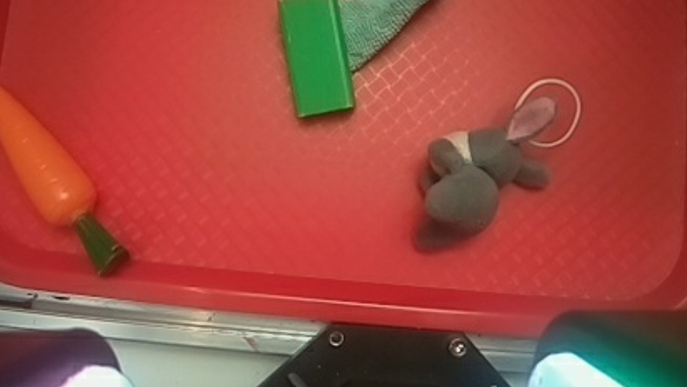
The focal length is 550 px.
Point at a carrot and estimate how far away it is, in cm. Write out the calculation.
Position in the image: (40, 152)
Opposite edges: (24, 191), (71, 156)
Apparent size = sqrt((71 - 24)^2 + (191 - 156)^2) = 59 px
Physical size ≈ 3.0 cm
Depth = focal length * physical size / apparent size = 550 * 3.0 / 59 = 28.0 cm
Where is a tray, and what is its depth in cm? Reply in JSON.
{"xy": [356, 279], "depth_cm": 28.5}
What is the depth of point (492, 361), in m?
0.275
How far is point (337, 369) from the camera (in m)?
0.266
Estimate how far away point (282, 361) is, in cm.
28.4
